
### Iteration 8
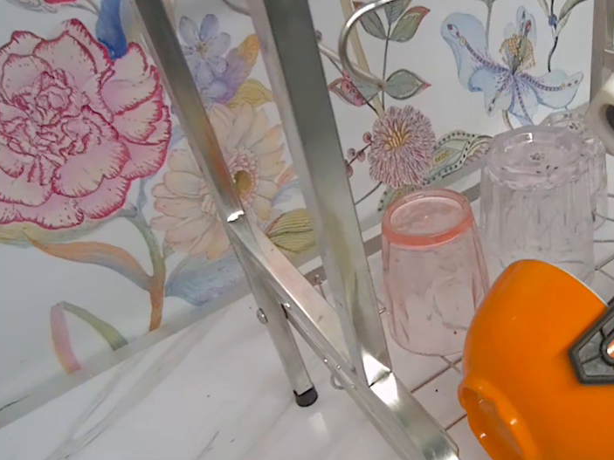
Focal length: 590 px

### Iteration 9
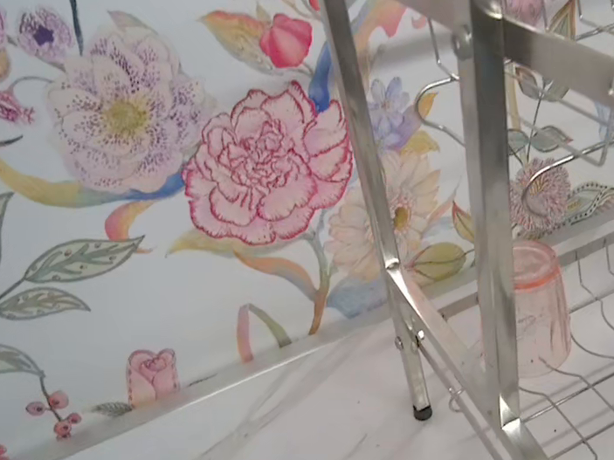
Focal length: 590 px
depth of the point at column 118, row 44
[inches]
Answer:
Maybe 20 in.
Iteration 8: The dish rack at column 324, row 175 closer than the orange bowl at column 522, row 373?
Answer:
Yes
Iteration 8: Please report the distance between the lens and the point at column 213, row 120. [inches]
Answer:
It's 22 in away.
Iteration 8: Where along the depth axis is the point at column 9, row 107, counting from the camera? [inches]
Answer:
Roughly 20 in.
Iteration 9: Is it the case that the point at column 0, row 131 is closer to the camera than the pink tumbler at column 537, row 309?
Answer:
No
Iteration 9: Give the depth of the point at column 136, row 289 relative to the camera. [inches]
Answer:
Close to 23 in.
